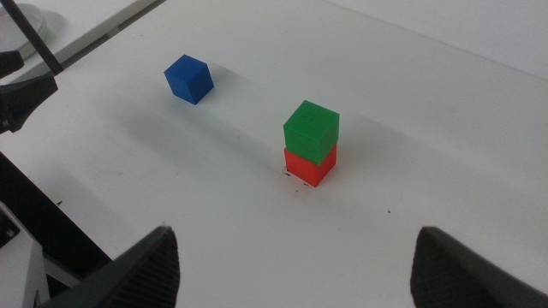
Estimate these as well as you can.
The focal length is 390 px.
[request] how far r the fingers from the green cube
Answer in millimetres. Answer in JSON.
[reply] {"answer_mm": 342}
